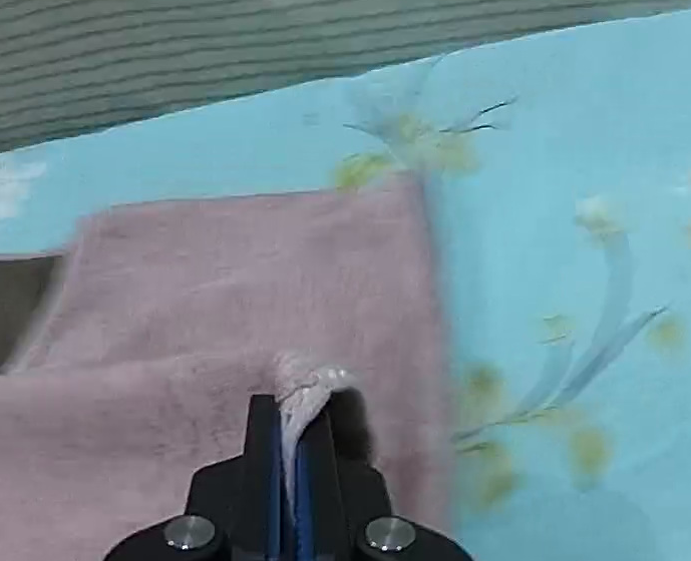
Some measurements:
What's the camera's distance to pixel x=400, y=266? Use inches.

7.4 inches

Measure how far pixel x=523, y=334 and pixel x=400, y=266 are from each other. Use inches.

1.7 inches

How far back from the lens is pixel x=84, y=58? Use inches.

11.6 inches

Estimate how far from the lens pixel x=436, y=24 is. Use inches.

11.7 inches

How far is pixel x=637, y=317 from me, looking through this camera? Use inches.

7.0 inches

